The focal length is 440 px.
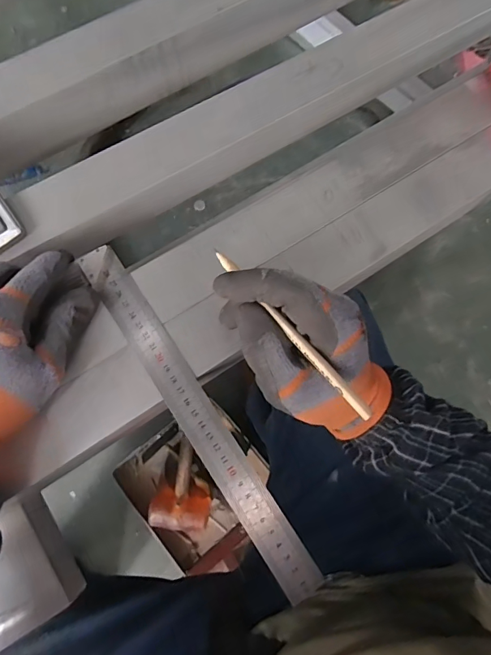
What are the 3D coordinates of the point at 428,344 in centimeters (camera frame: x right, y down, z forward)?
(42.6, 4.0, 102.4)

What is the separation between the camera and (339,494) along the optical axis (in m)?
0.449

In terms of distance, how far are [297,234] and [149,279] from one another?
0.129 meters

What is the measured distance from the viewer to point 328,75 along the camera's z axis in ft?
1.412

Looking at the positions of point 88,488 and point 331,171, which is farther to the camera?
point 88,488

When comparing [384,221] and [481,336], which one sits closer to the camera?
[384,221]

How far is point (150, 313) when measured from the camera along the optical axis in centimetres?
34.3

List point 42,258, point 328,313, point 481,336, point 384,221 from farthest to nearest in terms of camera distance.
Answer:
point 481,336
point 384,221
point 42,258
point 328,313

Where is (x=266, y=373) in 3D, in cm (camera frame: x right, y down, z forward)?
(1.3, 3.0, 28.6)

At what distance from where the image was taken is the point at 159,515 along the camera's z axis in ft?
2.542

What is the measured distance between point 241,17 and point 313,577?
529 millimetres

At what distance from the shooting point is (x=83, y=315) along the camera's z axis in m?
0.323

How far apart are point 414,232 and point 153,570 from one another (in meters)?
0.815

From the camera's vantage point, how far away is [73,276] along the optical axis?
34.6cm

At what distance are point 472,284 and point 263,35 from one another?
82.0cm

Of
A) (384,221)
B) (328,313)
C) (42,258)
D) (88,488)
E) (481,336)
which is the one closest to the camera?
(328,313)

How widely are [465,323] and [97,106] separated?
953 mm

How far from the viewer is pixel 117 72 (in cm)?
41.2

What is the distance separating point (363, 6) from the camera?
1.315m

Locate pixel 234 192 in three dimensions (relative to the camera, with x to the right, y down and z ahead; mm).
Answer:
(-27, -335, 1088)

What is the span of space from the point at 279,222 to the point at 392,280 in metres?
0.778

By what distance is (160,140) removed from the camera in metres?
0.387

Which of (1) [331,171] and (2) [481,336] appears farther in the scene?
(2) [481,336]
